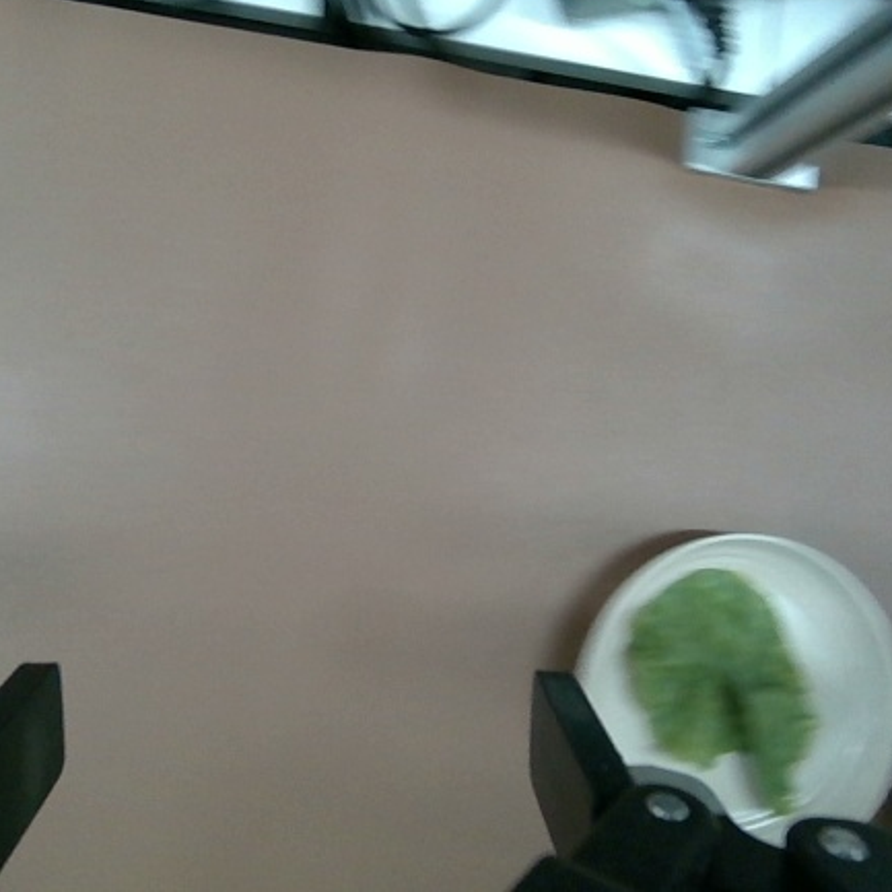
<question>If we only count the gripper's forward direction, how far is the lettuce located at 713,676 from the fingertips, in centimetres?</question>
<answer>29.0 cm</answer>
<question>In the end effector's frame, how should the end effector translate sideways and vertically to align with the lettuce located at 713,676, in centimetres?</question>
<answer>Right by 22.3 cm; down by 12.1 cm</answer>
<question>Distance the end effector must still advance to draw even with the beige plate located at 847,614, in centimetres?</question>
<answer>30.0 cm</answer>
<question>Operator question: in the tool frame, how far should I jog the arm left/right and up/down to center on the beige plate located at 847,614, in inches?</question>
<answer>Right by 12.1 in; down by 3.5 in</answer>
